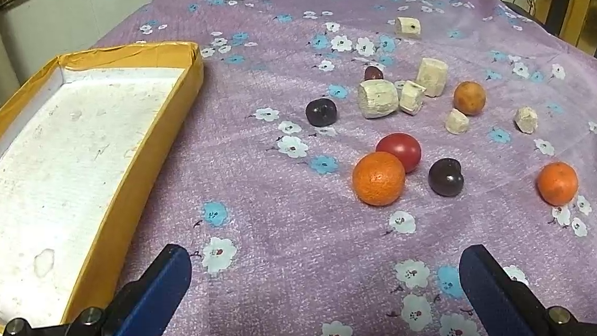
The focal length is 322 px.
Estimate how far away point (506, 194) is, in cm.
21.1
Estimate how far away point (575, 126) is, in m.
0.280
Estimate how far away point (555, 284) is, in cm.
15.4
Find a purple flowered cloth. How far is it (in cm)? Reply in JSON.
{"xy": [277, 270], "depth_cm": 16.9}
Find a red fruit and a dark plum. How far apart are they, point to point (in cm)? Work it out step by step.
Red fruit: at (399, 150), depth ≈ 21.5 cm
Dark plum: at (445, 176), depth ≈ 20.5 cm
Offset in the image plane ≈ 3.5 cm
Depth offset = 21.5 − 20.5 = 1.0 cm
Straight-line distance = √(offset in the image plane² + depth offset²) = √(3.5² + 1.0²) = 3.6 cm
